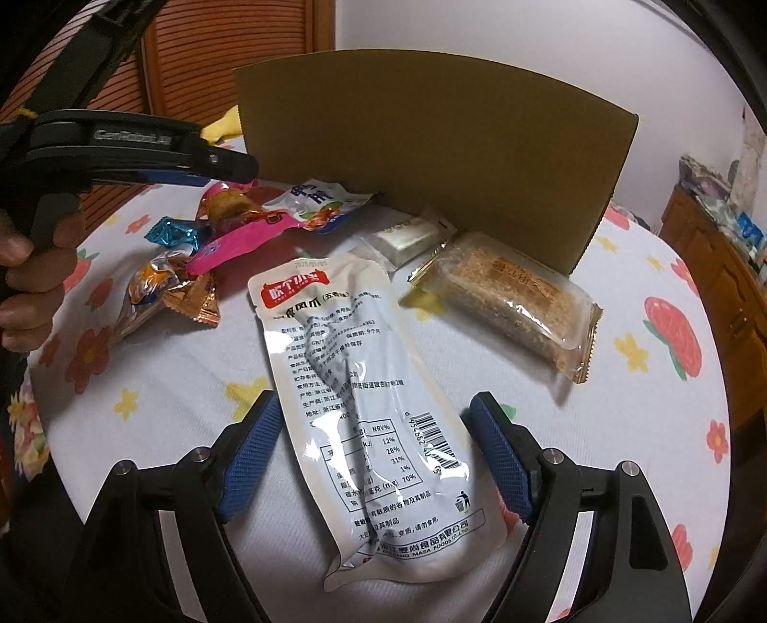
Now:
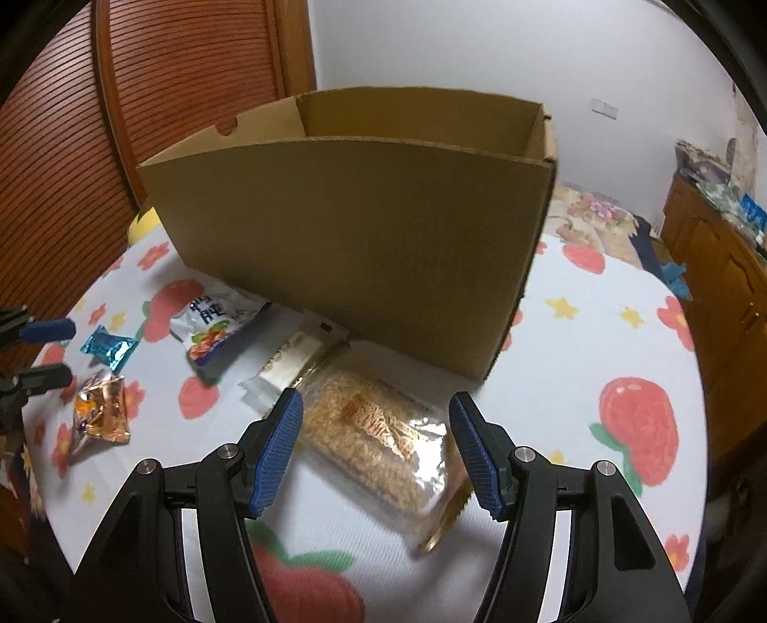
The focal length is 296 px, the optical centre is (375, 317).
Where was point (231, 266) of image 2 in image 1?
[337, 164]
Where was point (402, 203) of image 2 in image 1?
[554, 117]
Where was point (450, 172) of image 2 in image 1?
[588, 106]
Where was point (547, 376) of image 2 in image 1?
[608, 282]
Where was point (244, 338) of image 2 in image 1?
[351, 223]
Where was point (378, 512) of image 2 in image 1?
[525, 363]
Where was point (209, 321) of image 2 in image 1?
[321, 201]
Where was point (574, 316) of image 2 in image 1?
[615, 251]
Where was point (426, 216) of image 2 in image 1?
[567, 128]
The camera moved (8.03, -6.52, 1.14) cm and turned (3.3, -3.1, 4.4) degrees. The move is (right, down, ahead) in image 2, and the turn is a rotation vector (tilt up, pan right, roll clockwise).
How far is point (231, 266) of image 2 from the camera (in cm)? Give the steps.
Match in image 1: (337, 164)
Lens distortion: too large to triangulate
Depth by eye ≈ 19.9 cm
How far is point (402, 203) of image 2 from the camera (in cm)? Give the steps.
Match in image 1: (554, 117)
Lens distortion: too large to triangulate
Depth by eye ≈ 9.4 cm
